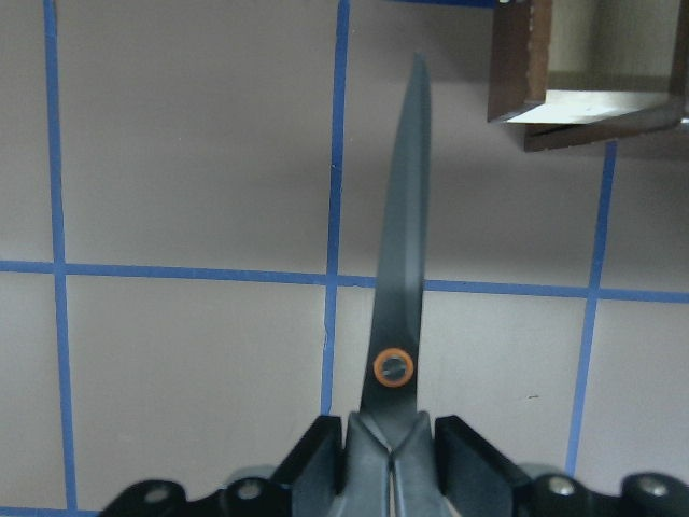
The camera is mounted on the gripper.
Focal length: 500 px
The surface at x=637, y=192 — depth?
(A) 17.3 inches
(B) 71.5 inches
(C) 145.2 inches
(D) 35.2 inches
(A) 17.3 inches
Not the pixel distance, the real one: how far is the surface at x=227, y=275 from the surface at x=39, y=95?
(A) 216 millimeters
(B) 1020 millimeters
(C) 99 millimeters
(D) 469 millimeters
(A) 216 millimeters
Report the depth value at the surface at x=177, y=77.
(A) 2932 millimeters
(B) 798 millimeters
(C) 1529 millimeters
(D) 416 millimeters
(D) 416 millimeters
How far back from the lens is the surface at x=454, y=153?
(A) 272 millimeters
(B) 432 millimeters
(B) 432 millimeters
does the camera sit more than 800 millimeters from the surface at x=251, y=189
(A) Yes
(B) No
(B) No
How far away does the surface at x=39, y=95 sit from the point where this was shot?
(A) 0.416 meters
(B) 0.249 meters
(A) 0.416 meters
